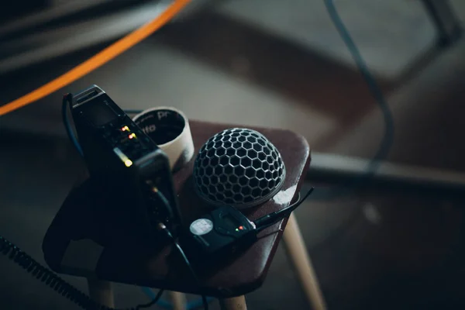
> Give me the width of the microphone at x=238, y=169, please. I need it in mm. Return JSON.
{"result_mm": 109}
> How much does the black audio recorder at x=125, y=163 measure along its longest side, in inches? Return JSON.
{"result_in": 7.6}
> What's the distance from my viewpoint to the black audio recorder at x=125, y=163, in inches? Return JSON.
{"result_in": 34.4}
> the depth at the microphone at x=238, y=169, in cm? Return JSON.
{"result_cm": 94.6}
